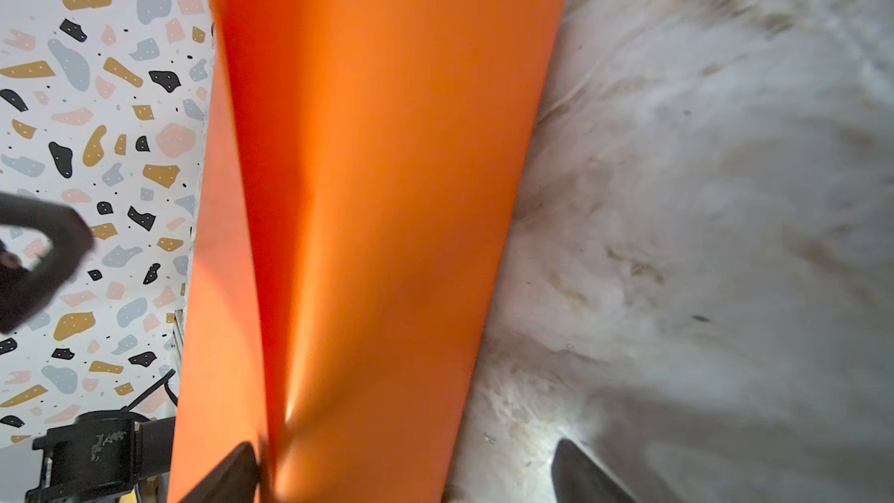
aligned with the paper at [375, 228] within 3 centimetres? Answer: no
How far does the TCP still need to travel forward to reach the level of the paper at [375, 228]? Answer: 0.020 metres
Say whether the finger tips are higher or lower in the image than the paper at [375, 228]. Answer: lower
